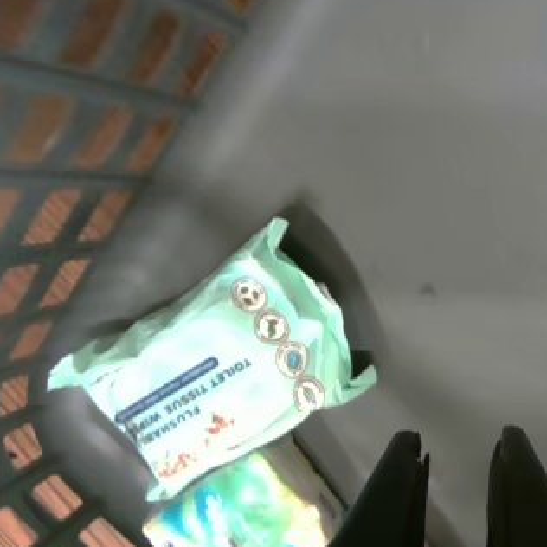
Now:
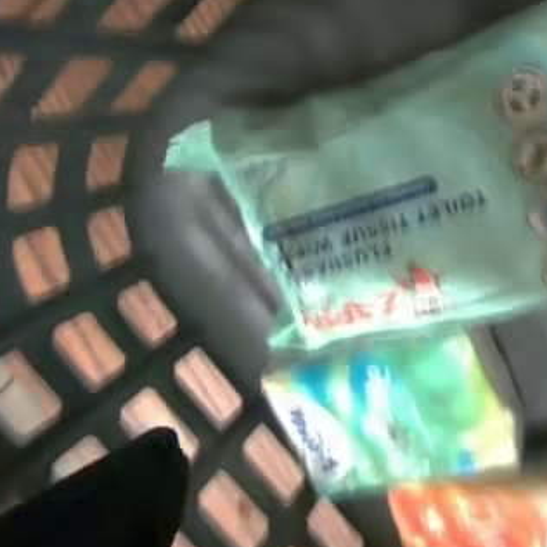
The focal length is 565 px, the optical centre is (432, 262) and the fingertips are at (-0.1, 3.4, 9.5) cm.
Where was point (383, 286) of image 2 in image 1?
[200, 436]
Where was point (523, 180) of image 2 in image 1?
[268, 345]
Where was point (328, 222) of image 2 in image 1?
[155, 402]
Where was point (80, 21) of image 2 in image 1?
out of view
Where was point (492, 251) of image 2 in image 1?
[262, 395]
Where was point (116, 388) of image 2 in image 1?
out of view
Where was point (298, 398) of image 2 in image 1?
[168, 536]
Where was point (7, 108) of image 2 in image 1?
out of view
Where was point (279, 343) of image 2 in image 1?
[154, 498]
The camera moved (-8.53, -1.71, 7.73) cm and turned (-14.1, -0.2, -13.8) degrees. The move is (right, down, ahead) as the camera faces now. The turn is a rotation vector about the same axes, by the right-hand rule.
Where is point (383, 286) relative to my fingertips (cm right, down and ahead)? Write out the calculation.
Same point in image 1: (200, 436)
Lens distortion: small
Corrected for the turn = (200, 436) rotated by (14.1, 0.2, 13.8) degrees = (192, 236)
Shift in x = 192 - 383 = -191 px
Pixels from centre = 192 - 432 = -240 px
Depth = (focal length × move right - pixels from centre × move ahead) / shift = (565 × (-8.53) - (-240) × 7.73) / (-191) = (-4819.45 - (-1855.2)) / (-191) = -2964.25 / (-191) = 15.5 cm
Right of the camera = (x - centre x) × depth / focal length = (383 - 432) × 15.5 / 565 = -1.3 cm
Down from the camera = (y - centre y) × depth / focal length = (286 - 262) × 15.5 / 565 = 0.7 cm
Offset = (right, down, depth) - fingertips = (-1.3, 0.7, 15.5) - (-0.1, 3.4, 9.5) = (-1.2, -2.7, 6.0) cm
Between the fingers? no
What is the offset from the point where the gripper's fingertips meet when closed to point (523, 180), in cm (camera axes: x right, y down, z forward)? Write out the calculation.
Same point in image 1: (268, 345)
Lens distortion: small
Corrected for the turn = (268, 345) rotated by (14.1, 0.2, 13.8) degrees = (271, 165)
Shift in x = 271 - 523 = -252 px
Pixels from centre = 271 - 432 = -161 px
Depth = (focal length × move right - pixels from centre × move ahead) / shift = (565 × (-8.53) - (-161) × 7.73) / (-252) = (-4819.45 - (-1244.53)) / (-252) = -3574.92 / (-252) = 14.2 cm
Right of the camera = (x - centre x) × depth / focal length = (523 - 432) × 14.2 / 565 = 2.3 cm
Down from the camera = (y - centre y) × depth / focal length = (180 - 262) × 14.2 / 565 = -2.1 cm
Offset = (right, down, depth) - fingertips = (2.3, -2.1, 14.2) - (-0.1, 3.4, 9.5) = (2.4, -5.5, 4.7) cm
Between the fingers? no
